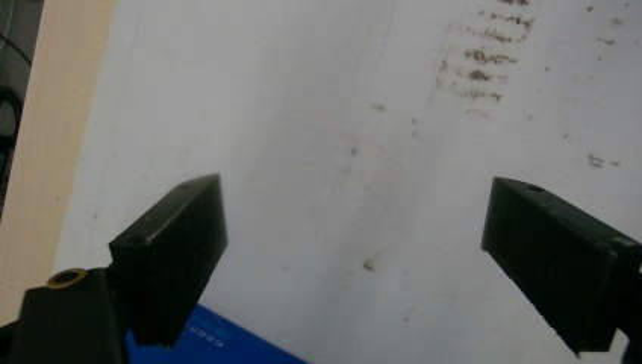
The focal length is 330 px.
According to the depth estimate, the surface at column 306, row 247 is 0.227 metres from the camera.
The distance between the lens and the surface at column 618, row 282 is 0.063 metres.
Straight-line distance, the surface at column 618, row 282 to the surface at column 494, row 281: 0.152 metres.
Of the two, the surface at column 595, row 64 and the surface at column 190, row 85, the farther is the surface at column 190, row 85.
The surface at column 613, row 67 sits 0.178 metres from the camera.
